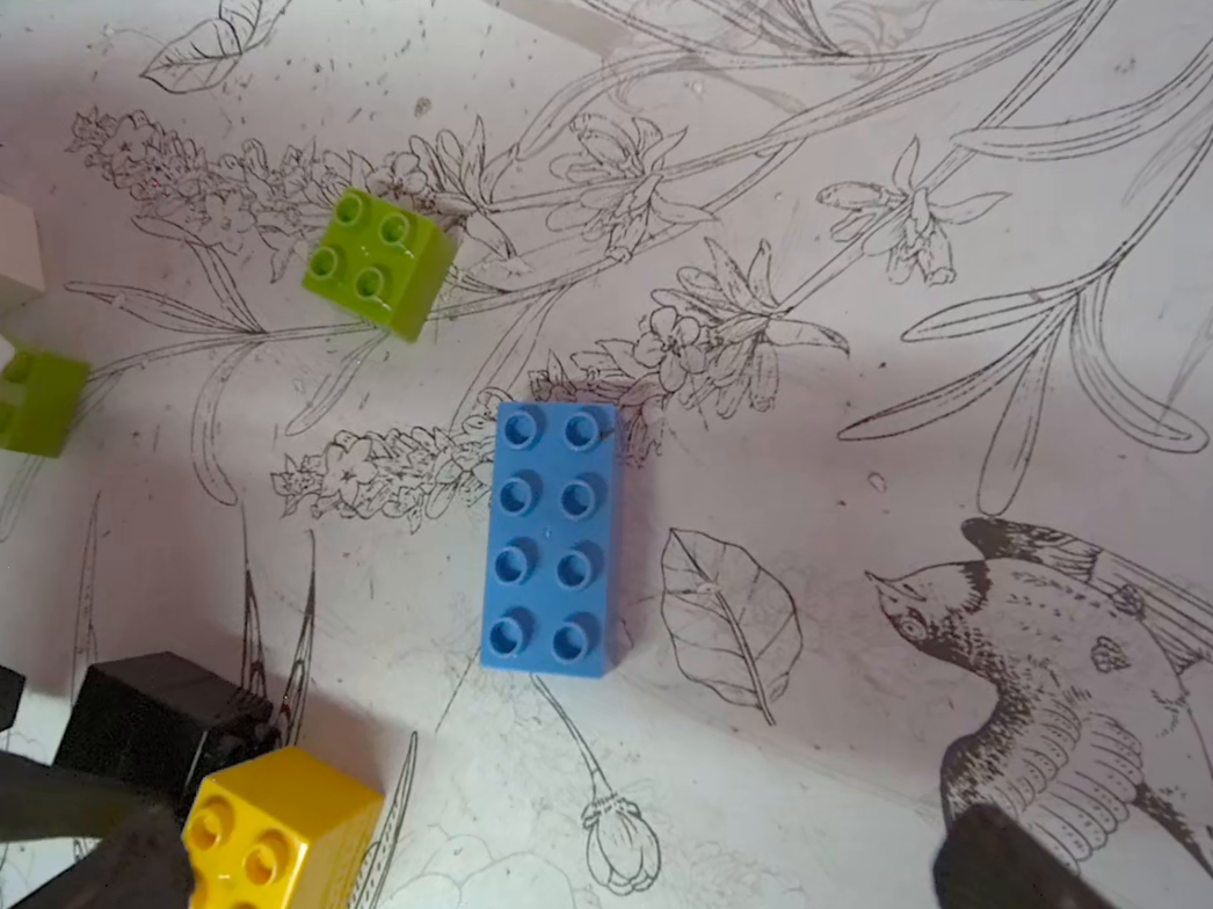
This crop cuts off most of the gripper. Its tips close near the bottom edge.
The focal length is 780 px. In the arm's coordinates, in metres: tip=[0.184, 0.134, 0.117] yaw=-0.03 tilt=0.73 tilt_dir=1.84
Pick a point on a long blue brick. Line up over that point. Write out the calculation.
Long blue brick: at (552, 536)
Spot straight below the gripper: (676, 724)
Error right in the picture ~ -0.027 m
Error up in the picture ~ 0.044 m
Picture right, in the arm's axes = (cos(yaw), sin(yaw)) = (cos(-0.03), sin(-0.03)) = (1.000, -0.030)
Picture up, in the arm's axes = (-sin(yaw), cos(yaw)) = (0.030, 1.000)
Move = error right * picture right + error up * picture up = -0.027 * (1.000, -0.030) + 0.044 * (0.030, 1.000) = (-0.026, 0.045) m
Target = tip + move = (0.184, 0.134) + (-0.026, 0.045) = (0.158, 0.179) m
Distance to move = sqrt((-0.026)**2 + 0.045**2) = 0.052 m
Lined up to begin with (within 0.02 m)? 0.052 >= 0.02, so no
